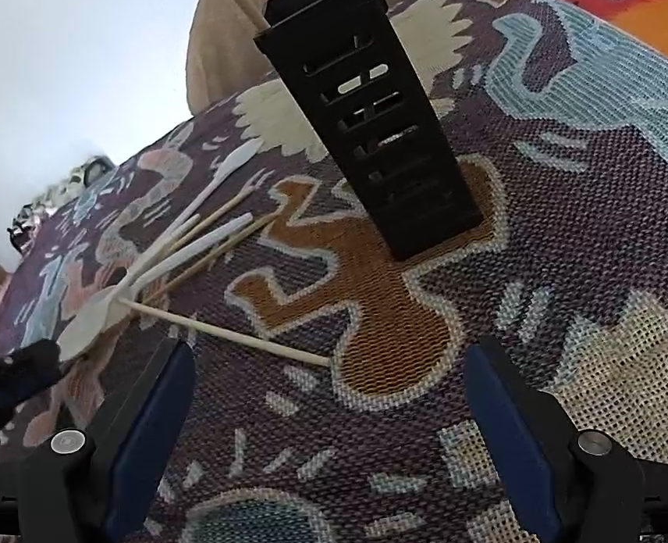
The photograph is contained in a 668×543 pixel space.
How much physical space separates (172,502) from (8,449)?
20.2 cm

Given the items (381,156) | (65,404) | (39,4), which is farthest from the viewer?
(39,4)

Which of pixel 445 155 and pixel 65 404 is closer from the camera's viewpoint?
pixel 445 155

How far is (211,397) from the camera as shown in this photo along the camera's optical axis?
0.744 feet

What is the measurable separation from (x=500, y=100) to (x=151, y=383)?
9.93 inches

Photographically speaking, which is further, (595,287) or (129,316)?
(129,316)

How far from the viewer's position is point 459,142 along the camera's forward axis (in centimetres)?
25.9

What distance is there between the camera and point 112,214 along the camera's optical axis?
487 mm

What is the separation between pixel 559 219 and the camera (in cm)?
18.9

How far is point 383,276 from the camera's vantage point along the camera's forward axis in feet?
0.732

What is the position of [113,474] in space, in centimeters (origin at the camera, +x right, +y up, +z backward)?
(-3.7, -3.6, -7.2)

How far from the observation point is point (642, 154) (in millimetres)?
181

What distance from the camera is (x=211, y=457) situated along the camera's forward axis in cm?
20.1

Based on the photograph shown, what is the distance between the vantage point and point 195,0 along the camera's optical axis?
1489mm

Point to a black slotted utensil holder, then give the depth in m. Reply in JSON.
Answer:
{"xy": [381, 130], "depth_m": 0.180}

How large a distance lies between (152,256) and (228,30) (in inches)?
20.52

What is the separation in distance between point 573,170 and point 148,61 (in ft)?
5.951

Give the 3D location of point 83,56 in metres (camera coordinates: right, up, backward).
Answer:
(-0.996, 0.826, -1.576)
